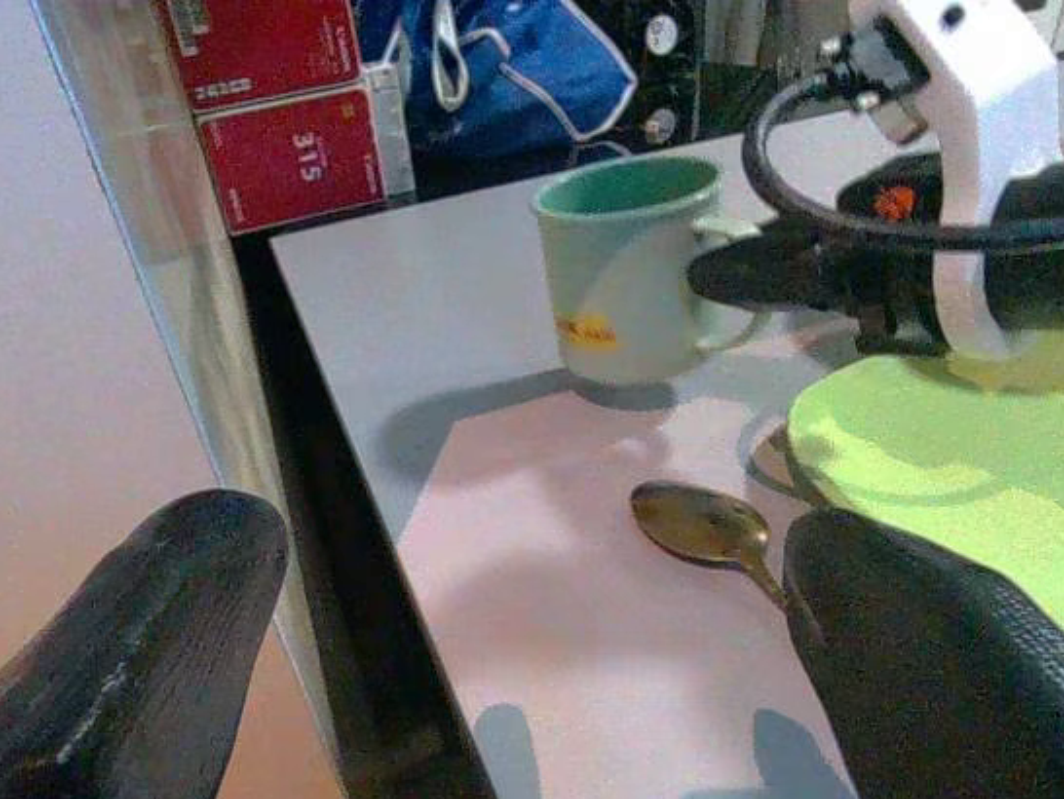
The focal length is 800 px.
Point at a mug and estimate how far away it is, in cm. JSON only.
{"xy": [626, 223], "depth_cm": 30.4}
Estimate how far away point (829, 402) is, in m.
0.33
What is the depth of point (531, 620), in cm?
27.6
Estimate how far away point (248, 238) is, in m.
0.73
